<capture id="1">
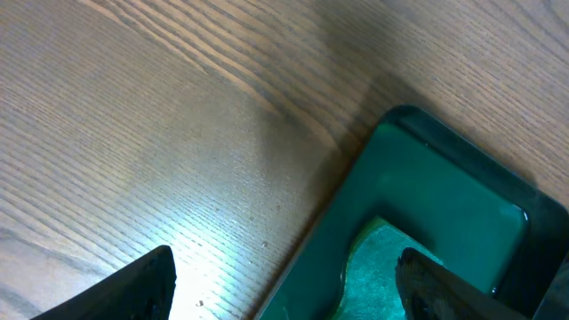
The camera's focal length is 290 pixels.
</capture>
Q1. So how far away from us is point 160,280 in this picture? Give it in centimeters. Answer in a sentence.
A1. It's roughly 8 cm from the lens.

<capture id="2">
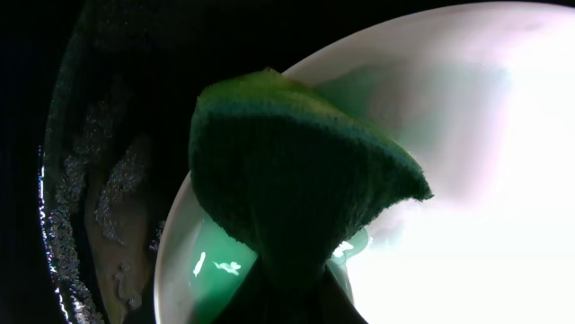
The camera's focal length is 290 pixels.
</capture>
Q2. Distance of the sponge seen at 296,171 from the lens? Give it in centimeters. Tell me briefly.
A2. Close to 7 cm.

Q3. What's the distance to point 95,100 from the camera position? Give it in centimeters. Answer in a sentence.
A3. It's about 9 cm away.

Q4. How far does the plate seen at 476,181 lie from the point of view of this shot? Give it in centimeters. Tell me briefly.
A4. About 10 cm from the camera.

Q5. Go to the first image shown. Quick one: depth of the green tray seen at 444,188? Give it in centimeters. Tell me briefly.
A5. About 26 cm from the camera.

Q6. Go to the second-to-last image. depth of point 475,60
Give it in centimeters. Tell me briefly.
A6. Looks like 27 cm.

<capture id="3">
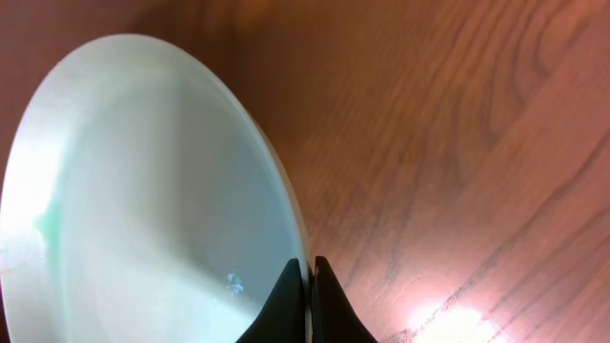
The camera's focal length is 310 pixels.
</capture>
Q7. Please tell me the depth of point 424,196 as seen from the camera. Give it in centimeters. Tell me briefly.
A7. Close to 20 cm.

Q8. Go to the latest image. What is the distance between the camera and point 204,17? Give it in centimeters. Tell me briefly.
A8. Somewhere near 21 cm.

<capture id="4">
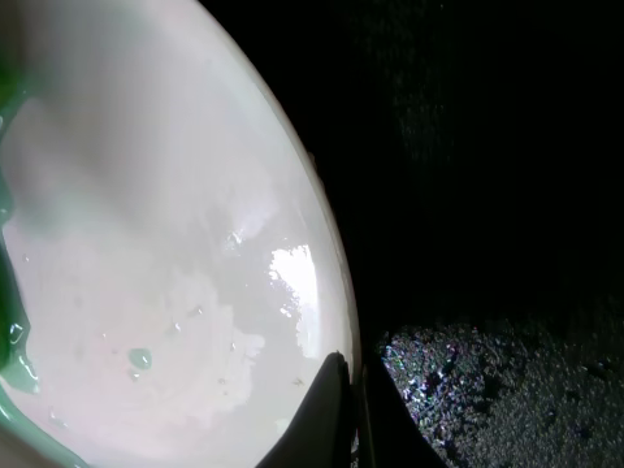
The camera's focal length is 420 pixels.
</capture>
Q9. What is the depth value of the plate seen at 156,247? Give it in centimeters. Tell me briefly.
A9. About 12 cm from the camera.

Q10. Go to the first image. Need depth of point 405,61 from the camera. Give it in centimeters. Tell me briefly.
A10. Depth: 26 cm.

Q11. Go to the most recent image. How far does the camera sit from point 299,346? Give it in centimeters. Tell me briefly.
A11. Roughly 11 cm from the viewpoint.

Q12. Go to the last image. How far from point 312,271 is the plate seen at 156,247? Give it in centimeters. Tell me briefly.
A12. About 5 cm apart.

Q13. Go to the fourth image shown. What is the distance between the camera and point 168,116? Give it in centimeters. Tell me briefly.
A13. 11 cm or so.

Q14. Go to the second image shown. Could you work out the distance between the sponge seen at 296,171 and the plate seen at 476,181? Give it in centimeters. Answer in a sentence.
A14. It comes to 7 cm.

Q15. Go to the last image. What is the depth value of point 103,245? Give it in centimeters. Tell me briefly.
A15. Estimated at 12 cm.

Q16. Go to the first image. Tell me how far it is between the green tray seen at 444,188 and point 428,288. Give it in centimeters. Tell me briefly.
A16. About 21 cm.

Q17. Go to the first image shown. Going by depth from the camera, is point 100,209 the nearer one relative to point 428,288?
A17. nope

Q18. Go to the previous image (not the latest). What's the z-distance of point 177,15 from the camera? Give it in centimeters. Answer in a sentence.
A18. That's 21 cm.

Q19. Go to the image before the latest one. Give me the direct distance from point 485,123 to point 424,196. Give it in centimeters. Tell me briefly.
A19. Roughly 6 cm in a straight line.

